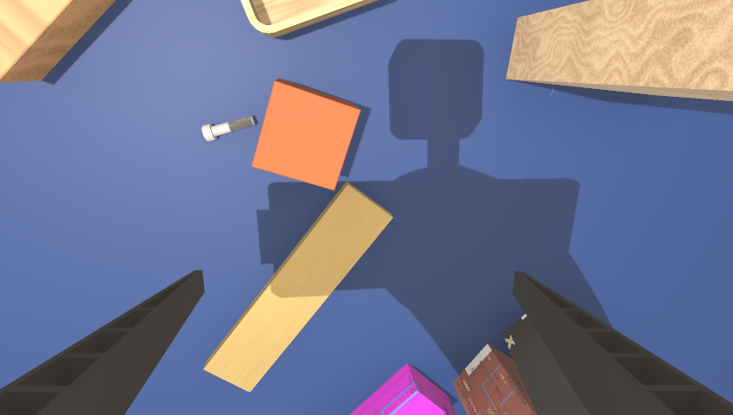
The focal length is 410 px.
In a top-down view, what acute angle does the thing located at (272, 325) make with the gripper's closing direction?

52 degrees

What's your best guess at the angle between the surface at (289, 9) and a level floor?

0 degrees

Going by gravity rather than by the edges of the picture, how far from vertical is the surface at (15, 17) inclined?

90 degrees

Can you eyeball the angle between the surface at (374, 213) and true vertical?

90 degrees

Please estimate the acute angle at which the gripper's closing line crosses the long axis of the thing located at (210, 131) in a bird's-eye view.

15 degrees

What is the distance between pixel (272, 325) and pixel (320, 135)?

12 cm

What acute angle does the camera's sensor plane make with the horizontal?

20 degrees

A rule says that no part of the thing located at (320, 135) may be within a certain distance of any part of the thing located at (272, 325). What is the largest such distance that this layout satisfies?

1 cm

